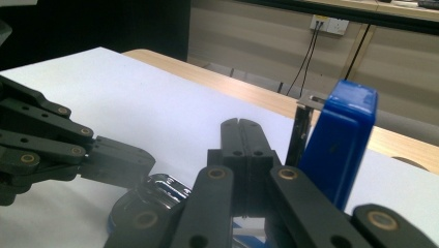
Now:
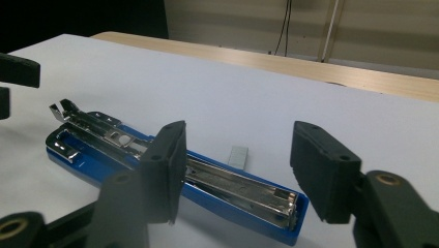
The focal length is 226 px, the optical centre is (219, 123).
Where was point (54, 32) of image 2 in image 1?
[80, 37]
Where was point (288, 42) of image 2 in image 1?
[305, 78]
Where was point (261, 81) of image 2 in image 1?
hidden
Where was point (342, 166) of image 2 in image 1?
on the gripper
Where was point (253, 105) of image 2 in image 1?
hidden
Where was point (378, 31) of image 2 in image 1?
[396, 82]
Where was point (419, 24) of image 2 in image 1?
[437, 82]
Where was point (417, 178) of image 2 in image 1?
out of view
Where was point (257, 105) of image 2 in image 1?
hidden
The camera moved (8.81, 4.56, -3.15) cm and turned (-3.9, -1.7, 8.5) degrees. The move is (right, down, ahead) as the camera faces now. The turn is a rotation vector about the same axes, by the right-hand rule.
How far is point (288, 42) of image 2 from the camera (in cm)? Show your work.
Same point in image 1: (305, 78)
Lens distortion: small
Without the rotation = (305, 78) rotated by (3.9, 1.7, -8.5) degrees = (305, 48)
Disparity in x = 305 - 288 = 17 px
Pixels from centre = 305 - 219 = 86 px
Depth = (focal length * move right - pixels from centre * move ahead) / disparity = (226 * 8.81 - 86 * (-3.15)) / 17 = (1991.06 - (-270.9)) / 17 = 2261.96 / 17 = 133.1 cm
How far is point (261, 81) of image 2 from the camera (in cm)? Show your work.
Same point in image 1: hidden, so can't triangulate
Depth by eye: about 27.8 cm
